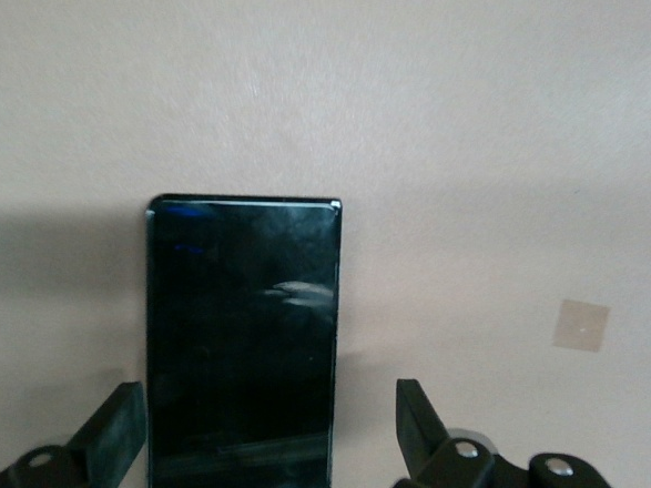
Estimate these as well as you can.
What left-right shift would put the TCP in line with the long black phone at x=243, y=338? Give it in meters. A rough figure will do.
left 0.01 m
